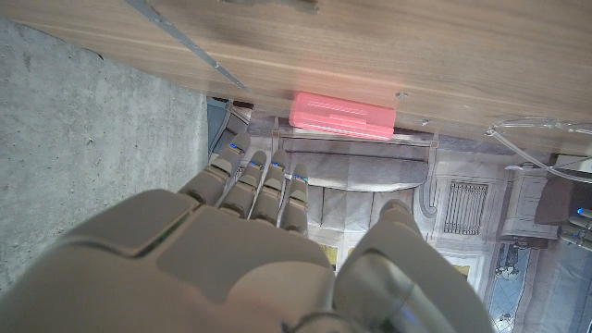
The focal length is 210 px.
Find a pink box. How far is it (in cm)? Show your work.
Position in the image: (324, 114)
Edges: (292, 108), (393, 125)
Size in pixels = √((393 - 292)² + (125 - 108)²) = 102 px
True size ≈ 20.4 cm
Distance from the camera = focal length × true size / size in pixels = 210 × 20.4 / 102 = 42.0 cm
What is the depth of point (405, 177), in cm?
80.2
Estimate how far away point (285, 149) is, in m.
0.79
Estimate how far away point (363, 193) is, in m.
0.79
